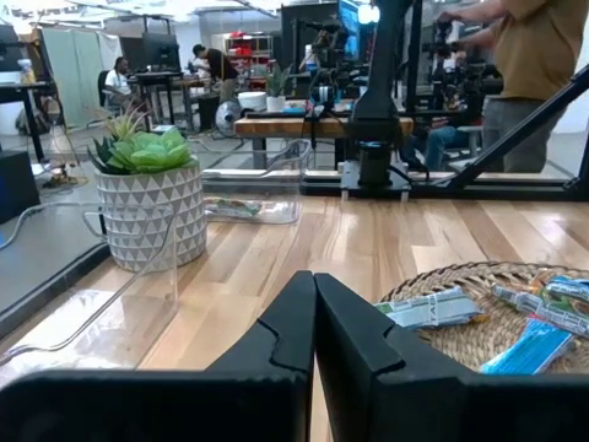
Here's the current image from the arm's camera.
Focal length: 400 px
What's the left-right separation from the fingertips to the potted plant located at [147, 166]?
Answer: 169 mm to the left
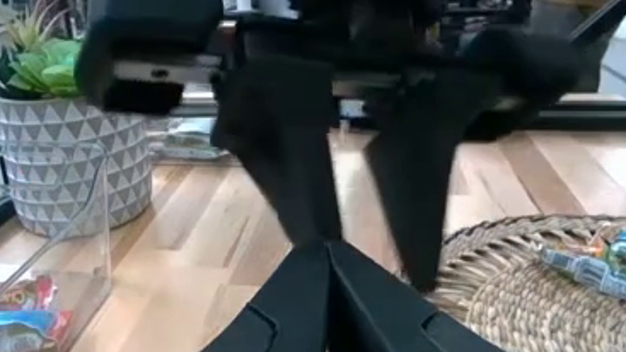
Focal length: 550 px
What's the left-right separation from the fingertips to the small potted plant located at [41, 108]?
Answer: 208 mm to the left
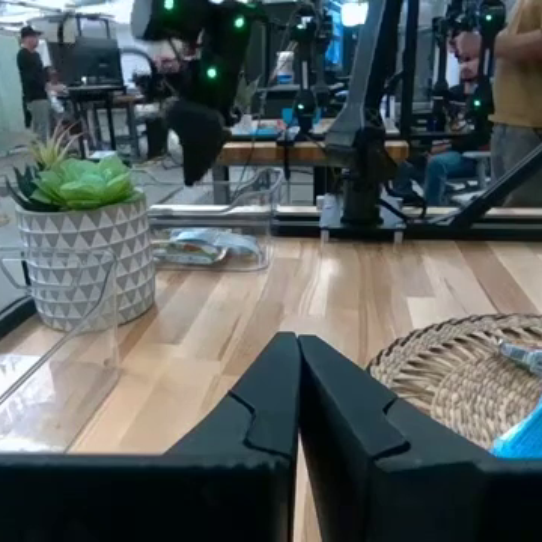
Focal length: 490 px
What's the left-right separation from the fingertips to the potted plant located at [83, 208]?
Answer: 180 mm to the left
